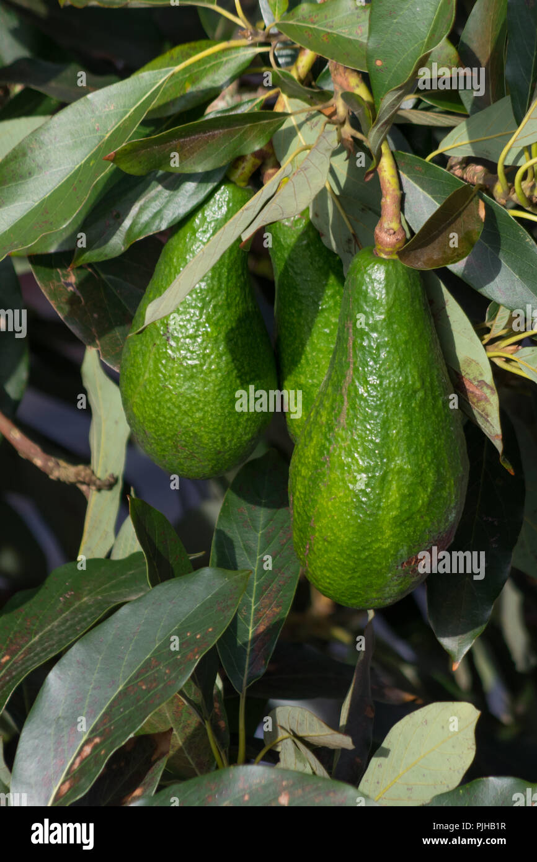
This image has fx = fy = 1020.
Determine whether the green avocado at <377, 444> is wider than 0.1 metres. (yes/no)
no
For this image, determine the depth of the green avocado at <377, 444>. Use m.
0.349
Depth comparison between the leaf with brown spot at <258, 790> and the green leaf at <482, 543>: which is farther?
green leaf
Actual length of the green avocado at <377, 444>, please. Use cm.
12.1
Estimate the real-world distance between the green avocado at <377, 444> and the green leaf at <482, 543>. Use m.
0.119
